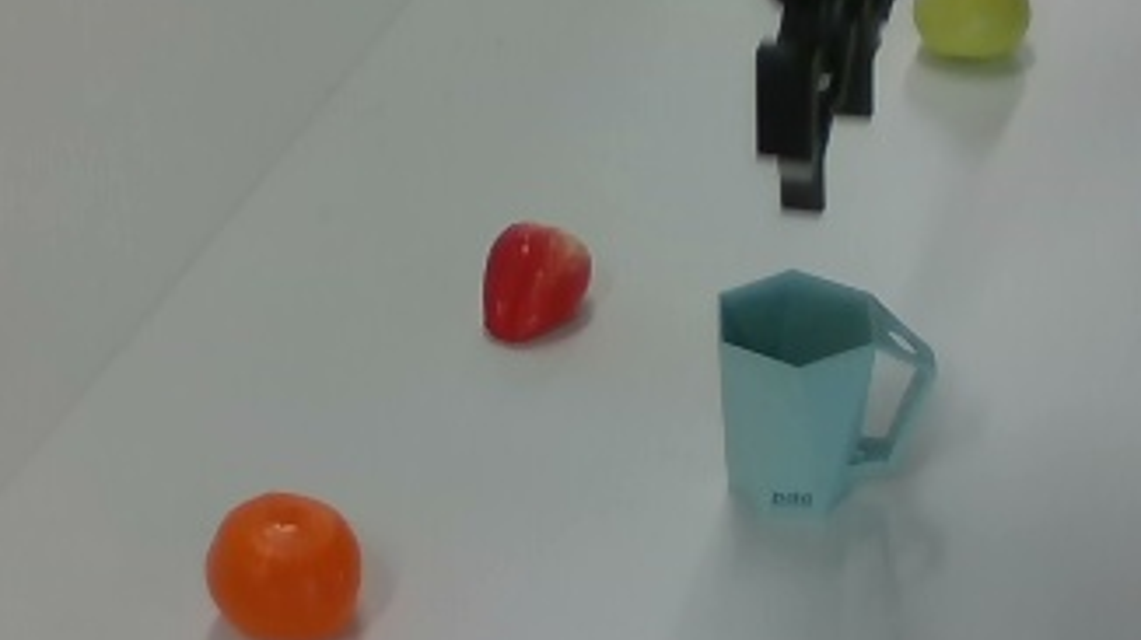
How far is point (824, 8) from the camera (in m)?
0.99
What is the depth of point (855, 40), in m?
1.01
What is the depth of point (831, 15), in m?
1.00
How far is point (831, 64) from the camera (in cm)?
101.3
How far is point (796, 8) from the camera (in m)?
0.99
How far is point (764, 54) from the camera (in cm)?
98.1
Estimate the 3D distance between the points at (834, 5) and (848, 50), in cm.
2.4
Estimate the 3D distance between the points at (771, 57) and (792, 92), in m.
0.02
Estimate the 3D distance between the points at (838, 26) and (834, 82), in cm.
2.6
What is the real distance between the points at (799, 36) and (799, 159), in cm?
5.7
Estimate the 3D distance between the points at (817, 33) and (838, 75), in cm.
2.8
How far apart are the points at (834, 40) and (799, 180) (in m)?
0.07
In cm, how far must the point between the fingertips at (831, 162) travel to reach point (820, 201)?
5.1
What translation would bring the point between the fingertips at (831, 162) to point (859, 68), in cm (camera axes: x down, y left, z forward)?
-4.9, -1.6, 1.1
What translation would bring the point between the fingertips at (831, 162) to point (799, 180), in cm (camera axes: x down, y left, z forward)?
1.3, 2.4, -5.6
